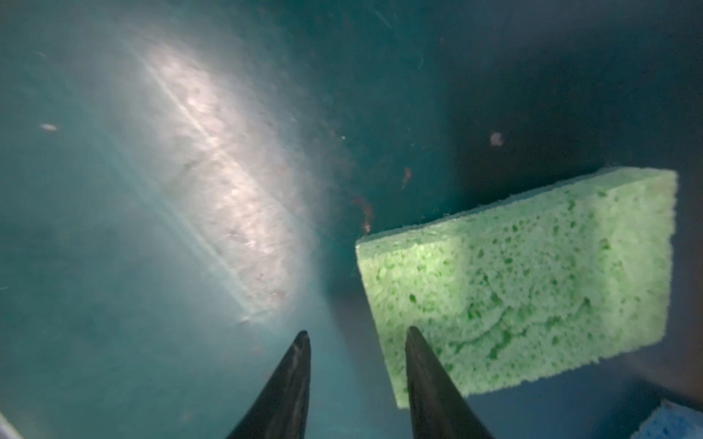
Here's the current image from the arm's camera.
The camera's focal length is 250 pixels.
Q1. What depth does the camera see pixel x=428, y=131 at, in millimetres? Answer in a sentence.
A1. The depth of pixel x=428, y=131 is 99 millimetres.

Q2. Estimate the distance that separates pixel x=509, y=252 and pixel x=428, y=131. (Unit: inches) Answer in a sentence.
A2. The Euclidean distance from pixel x=509, y=252 to pixel x=428, y=131 measures 2.0 inches.

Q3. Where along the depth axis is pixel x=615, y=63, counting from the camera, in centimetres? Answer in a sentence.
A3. Pixel x=615, y=63 lies at roughly 9.6 centimetres from the camera.

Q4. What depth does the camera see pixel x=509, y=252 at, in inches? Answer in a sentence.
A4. Relative to the camera, pixel x=509, y=252 sits at a depth of 3.5 inches.

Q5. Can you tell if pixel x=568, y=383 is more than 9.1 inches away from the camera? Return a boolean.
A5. false

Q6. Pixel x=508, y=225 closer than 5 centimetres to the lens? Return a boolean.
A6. false

